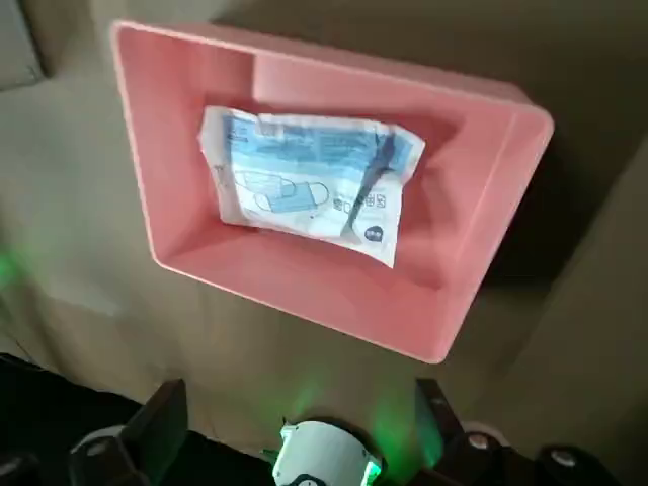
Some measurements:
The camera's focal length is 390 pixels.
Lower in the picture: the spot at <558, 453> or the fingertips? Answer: The spot at <558, 453>
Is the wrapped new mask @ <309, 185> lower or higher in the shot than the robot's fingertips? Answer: Higher
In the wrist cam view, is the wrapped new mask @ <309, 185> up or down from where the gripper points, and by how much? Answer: Up: 0.086 meters
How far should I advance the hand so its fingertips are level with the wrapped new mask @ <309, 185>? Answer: 0.256 meters
